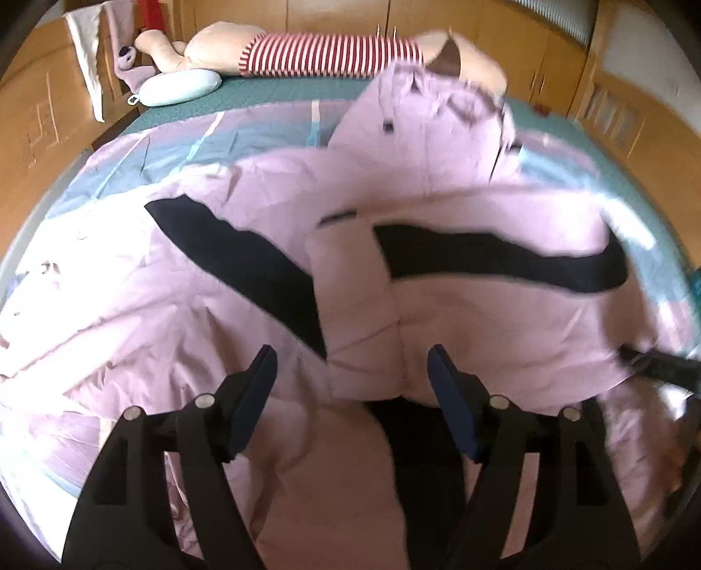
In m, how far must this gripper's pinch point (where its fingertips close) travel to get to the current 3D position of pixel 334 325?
0.03

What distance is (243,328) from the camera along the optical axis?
0.17m

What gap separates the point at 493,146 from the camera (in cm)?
30.6

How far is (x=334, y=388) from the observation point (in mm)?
156

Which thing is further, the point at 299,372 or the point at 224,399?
the point at 299,372

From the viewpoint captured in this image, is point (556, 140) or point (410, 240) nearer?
point (410, 240)

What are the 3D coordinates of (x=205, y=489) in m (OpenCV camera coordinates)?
(-0.033, 0.047, 0.040)

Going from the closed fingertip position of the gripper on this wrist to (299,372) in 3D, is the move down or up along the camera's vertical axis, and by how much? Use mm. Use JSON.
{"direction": "down", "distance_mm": 25}

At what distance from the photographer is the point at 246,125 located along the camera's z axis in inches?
17.05

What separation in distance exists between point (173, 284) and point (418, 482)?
0.713 feet

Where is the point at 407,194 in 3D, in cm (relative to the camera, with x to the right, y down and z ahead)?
(5.9, -9.1, 27.2)

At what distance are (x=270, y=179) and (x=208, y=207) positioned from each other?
71mm

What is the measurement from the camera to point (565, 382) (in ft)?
0.53

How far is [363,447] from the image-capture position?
137 mm

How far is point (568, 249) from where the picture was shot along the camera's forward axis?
0.22 meters

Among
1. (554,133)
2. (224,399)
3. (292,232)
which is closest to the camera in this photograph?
(224,399)

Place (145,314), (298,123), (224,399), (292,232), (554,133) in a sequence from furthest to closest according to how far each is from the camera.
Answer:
1. (554,133)
2. (298,123)
3. (292,232)
4. (145,314)
5. (224,399)

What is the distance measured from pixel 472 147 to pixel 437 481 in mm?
371

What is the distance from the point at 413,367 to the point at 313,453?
0.08m

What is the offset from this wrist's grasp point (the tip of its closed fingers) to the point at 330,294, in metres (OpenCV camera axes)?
(-0.012, -0.026, 0.032)

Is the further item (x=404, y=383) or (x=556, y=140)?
(x=556, y=140)

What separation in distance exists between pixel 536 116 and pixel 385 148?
108.5 centimetres

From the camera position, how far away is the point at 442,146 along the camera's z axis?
1.016 feet

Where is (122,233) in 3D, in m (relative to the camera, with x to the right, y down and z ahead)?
(-0.242, -0.049, 0.205)

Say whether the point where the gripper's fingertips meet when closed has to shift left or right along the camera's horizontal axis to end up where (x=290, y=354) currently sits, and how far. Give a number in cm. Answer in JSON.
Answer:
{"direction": "left", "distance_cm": 4.0}

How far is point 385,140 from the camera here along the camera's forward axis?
0.964 feet

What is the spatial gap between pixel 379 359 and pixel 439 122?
1.120 feet
